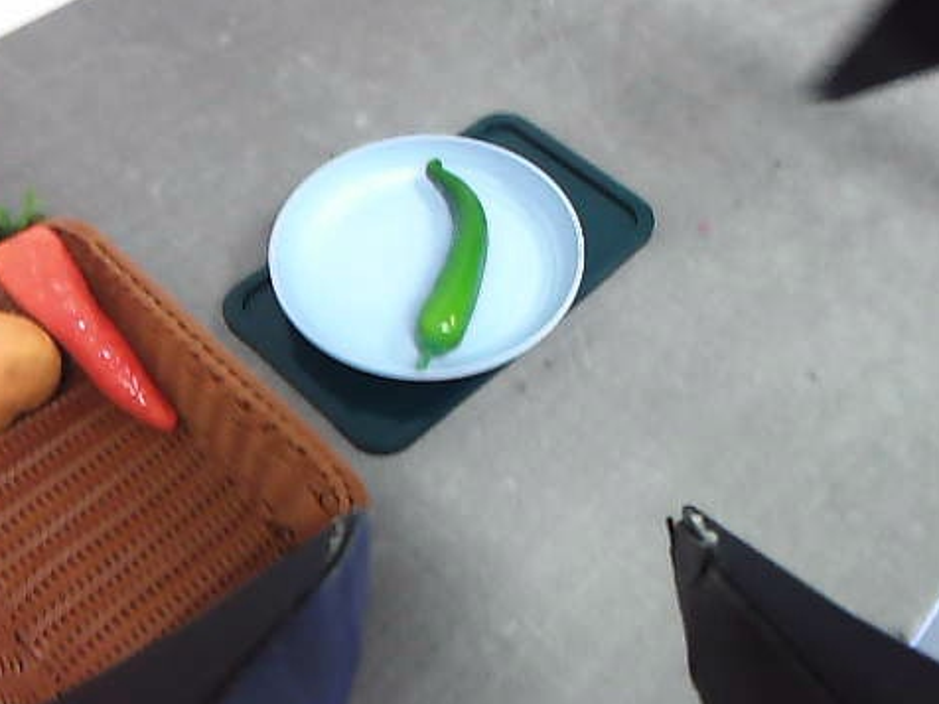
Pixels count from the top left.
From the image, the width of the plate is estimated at 206 mm.
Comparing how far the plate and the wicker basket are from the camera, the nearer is the wicker basket.
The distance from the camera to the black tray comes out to 538 mm.
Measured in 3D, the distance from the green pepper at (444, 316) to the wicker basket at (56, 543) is 245 mm.
